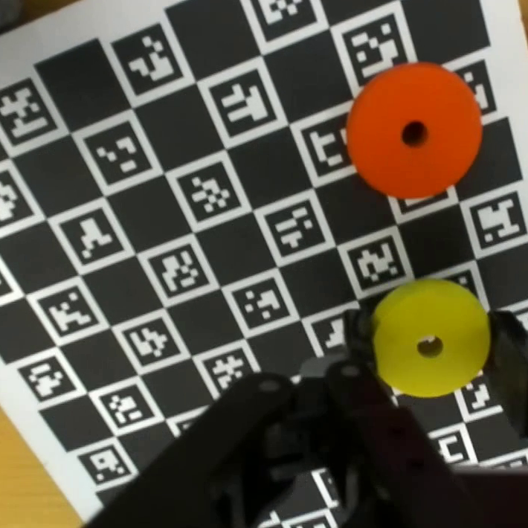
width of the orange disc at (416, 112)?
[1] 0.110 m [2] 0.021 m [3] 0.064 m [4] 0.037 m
[4] 0.037 m
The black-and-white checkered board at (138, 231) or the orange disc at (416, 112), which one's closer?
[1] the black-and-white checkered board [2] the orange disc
[2] the orange disc
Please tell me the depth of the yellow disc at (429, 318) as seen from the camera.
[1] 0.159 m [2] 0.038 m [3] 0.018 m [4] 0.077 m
[1] 0.159 m
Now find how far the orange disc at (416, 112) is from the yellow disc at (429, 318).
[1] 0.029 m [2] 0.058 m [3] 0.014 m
[2] 0.058 m
